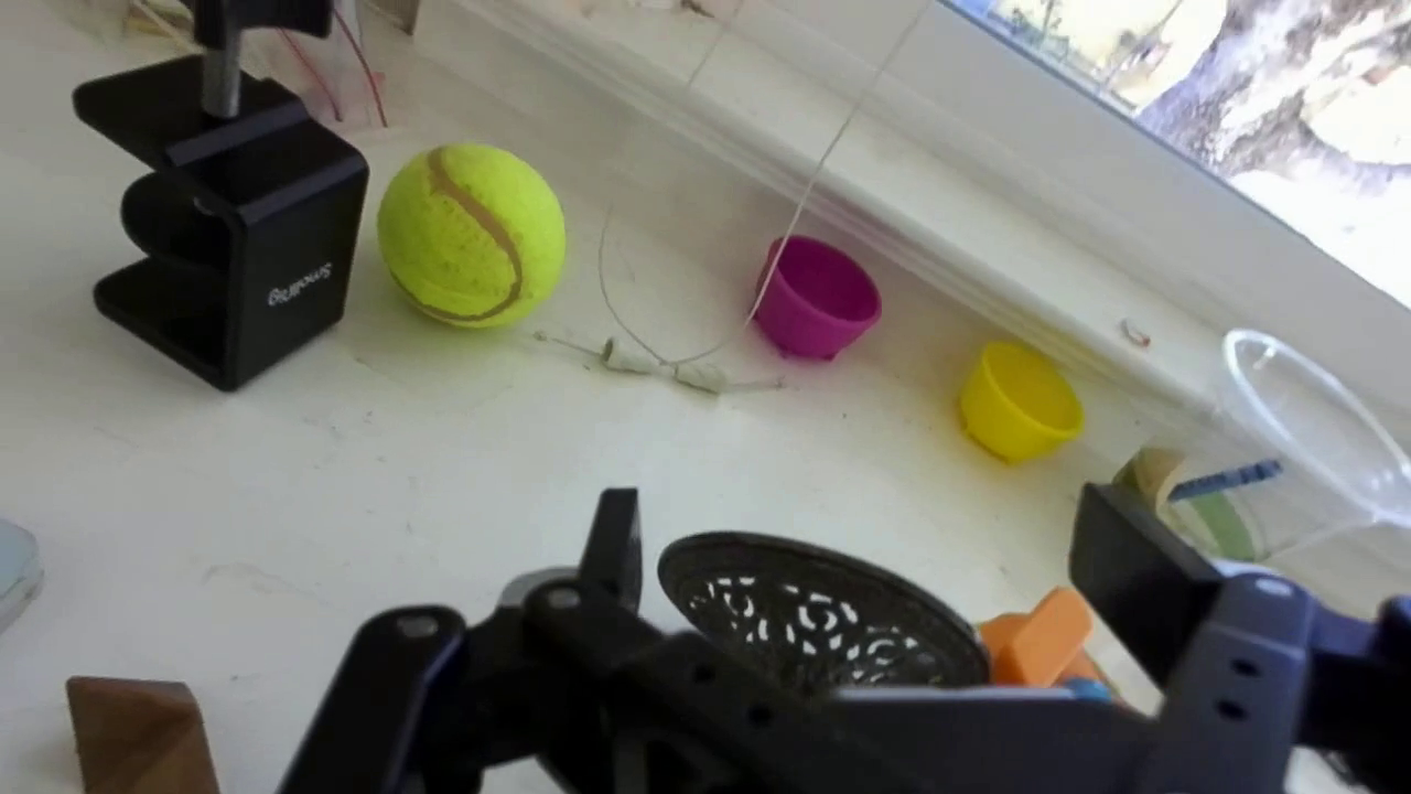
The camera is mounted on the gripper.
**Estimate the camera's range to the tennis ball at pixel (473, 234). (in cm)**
26.5 cm, roughly.

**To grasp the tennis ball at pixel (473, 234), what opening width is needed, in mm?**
roughly 62 mm

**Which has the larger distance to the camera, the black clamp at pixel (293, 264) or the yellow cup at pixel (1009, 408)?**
Probably the yellow cup.

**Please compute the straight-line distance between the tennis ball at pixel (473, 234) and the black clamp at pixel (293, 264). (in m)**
Roughly 0.056 m.

